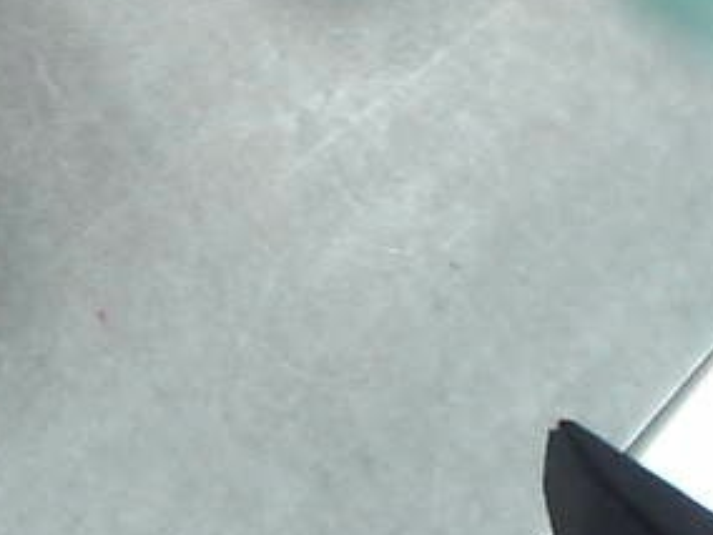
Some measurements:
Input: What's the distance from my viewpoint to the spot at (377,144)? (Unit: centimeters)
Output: The spot at (377,144) sits about 38.6cm away.
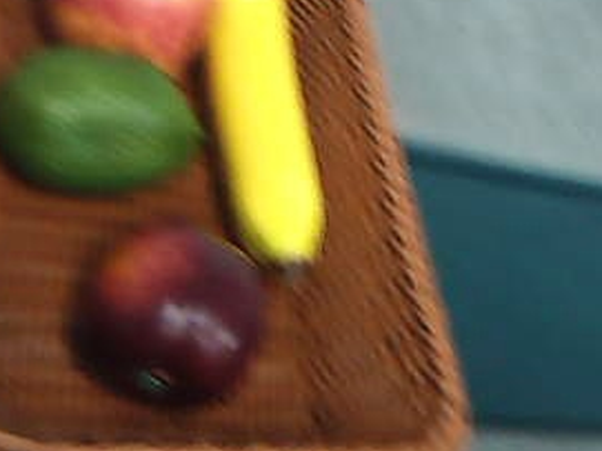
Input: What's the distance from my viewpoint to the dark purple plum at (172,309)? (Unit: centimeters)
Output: The dark purple plum at (172,309) sits about 33.7cm away.
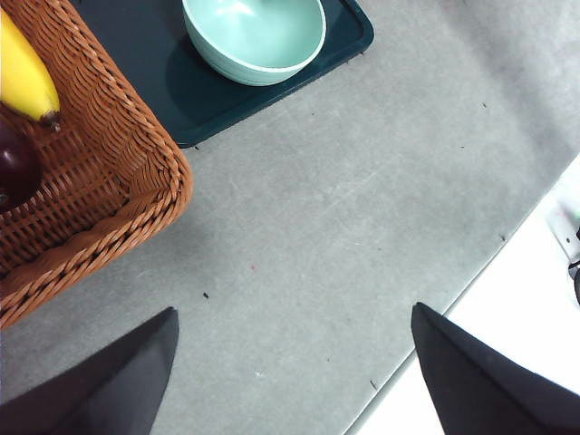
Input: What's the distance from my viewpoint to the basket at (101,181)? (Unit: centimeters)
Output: The basket at (101,181) sits about 30.0cm away.
